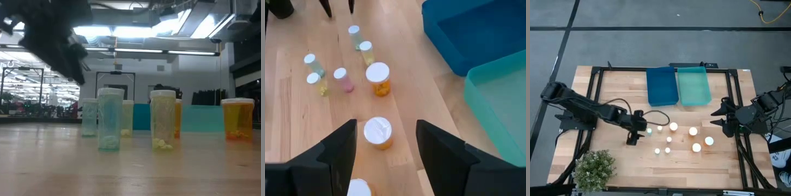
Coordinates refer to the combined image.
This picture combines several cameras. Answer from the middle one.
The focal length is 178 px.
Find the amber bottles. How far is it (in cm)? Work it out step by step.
Pixel: (377, 132)
Opposite edges: (377, 116), (377, 146)
Size in pixels = 146 - 116 = 30 px
Physical size ~ 4.8 cm
Depth = focal length * physical size / size in pixels = 178 * 4.8 / 30 = 28.5 cm
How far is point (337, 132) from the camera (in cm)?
8.5
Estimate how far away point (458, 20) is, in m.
0.44
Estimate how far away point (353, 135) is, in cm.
9.1
